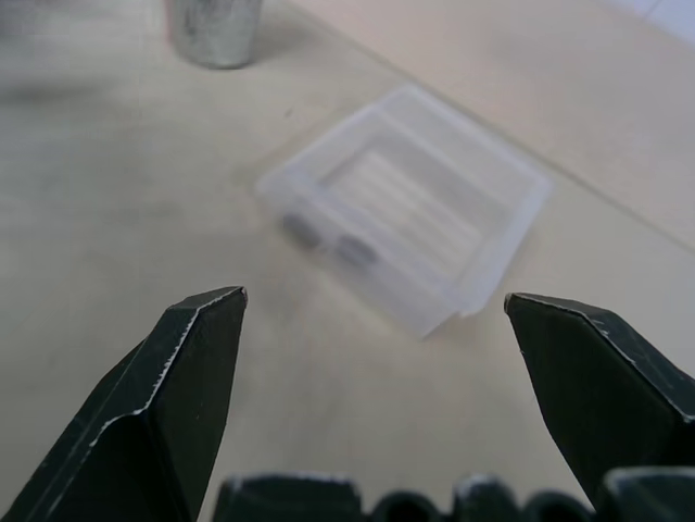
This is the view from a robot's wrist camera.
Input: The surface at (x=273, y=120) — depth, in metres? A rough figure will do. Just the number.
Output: 0.26
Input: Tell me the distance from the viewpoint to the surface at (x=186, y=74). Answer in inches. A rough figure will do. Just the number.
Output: 10
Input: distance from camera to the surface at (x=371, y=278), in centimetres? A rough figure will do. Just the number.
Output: 21
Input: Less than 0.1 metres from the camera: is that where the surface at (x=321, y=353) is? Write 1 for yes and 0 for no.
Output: 0
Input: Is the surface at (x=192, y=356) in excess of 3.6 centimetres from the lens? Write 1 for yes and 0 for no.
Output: 1
